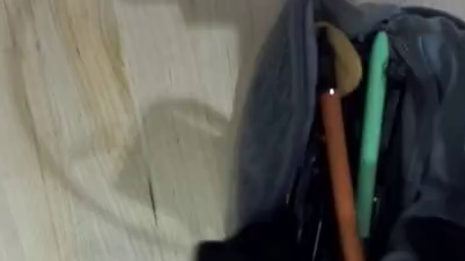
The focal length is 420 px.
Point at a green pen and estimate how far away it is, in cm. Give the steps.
Position in the image: (373, 132)
Edge pixels: (362, 238), (380, 32)
Span in the image = sqrt((380 - 362)^2 + (238 - 32)^2) = 207 px
Real span ≈ 10.9 cm
Distance from the camera = focal length * real span / span in the image = 420 * 10.9 / 207 = 22.1 cm
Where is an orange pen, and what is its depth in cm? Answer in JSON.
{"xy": [340, 189], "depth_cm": 22.2}
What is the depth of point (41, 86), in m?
0.249
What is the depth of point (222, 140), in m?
0.263
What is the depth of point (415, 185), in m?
0.226
